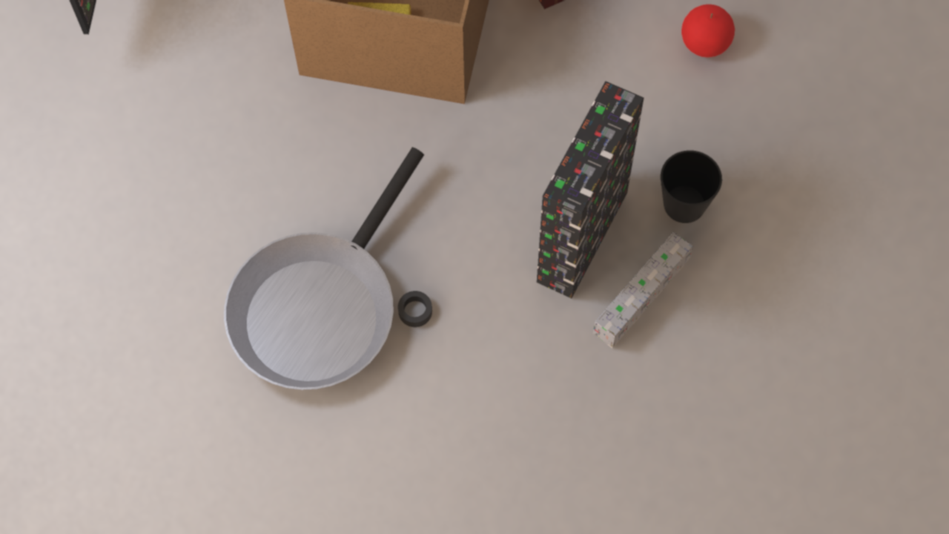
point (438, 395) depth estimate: 2.33 m.
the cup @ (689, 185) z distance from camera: 2.45 m.
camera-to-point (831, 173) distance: 2.46 m.
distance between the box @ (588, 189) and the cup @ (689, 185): 0.36 m.
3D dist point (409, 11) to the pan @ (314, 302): 0.49 m.
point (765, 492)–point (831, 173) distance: 0.51 m.
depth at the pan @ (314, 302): 2.38 m.
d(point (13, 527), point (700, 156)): 1.09 m.
